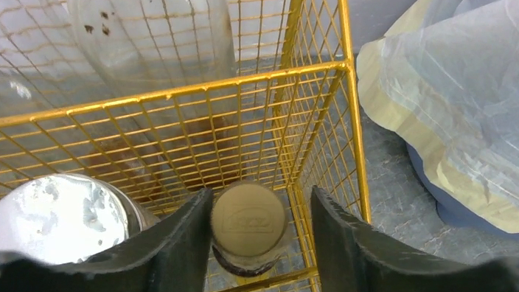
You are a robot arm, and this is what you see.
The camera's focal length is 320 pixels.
### Would you say the small bottle at (249, 218) is wider than 12 mm?
Yes

### how far apart the silver-capped jar at (65, 216) and the small bottle at (249, 218)
Approximately 69 mm

